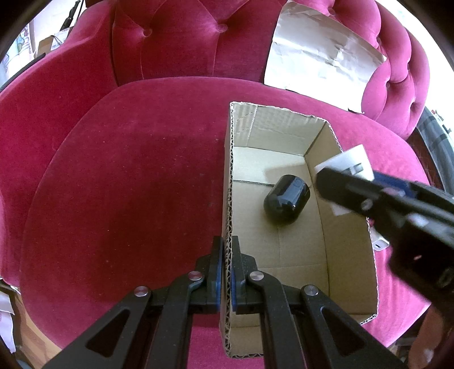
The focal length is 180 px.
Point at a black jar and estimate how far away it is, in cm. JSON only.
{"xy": [287, 199], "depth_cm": 15.0}
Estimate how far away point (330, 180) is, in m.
0.085
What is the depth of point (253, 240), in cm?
16.3
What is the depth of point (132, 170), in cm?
19.6
